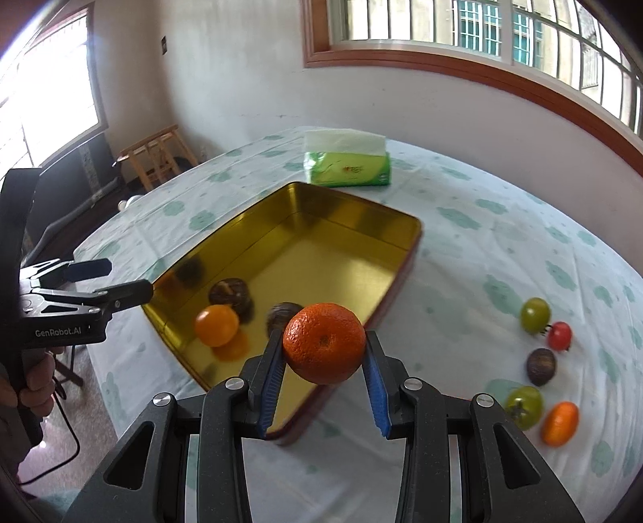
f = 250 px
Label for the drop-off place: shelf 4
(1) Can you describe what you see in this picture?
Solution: Gripper jaws are at an orange fruit above a gold tray on a round table with a patterned cloth, with small fruits to the right, a green and white packet behind, and barred windows in the room.
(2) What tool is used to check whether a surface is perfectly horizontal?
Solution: A spirit level
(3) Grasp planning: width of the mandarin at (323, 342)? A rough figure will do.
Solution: 0.04 meters
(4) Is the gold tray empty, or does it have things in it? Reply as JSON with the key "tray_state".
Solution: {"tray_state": "has things in it"}
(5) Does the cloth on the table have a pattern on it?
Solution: Yes, it does.
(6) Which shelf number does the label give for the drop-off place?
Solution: Shelf 4
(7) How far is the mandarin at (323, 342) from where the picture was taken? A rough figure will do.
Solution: 0.10 meters
